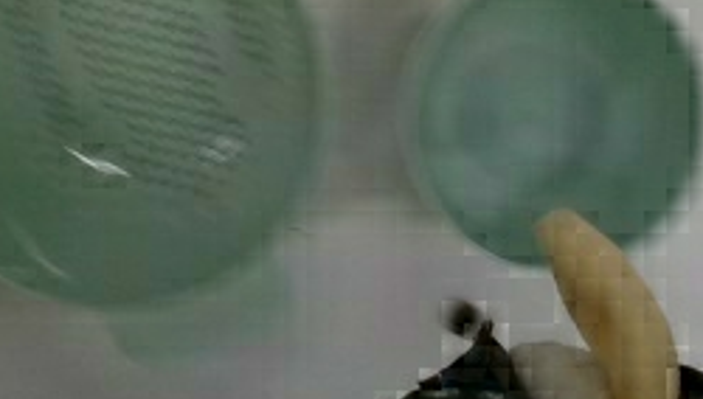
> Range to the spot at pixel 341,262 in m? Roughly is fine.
about 0.41 meters
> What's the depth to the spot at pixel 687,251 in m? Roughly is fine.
about 0.40 meters
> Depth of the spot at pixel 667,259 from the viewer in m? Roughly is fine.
about 0.40 meters
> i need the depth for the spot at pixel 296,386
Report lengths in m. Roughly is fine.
about 0.40 meters
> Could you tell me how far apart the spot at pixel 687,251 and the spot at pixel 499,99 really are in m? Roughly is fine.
about 0.12 meters
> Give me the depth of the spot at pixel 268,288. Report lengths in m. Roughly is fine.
about 0.41 meters
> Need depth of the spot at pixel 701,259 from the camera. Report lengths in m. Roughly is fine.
about 0.40 meters
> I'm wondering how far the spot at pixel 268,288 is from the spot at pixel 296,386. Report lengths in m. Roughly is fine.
about 0.05 meters
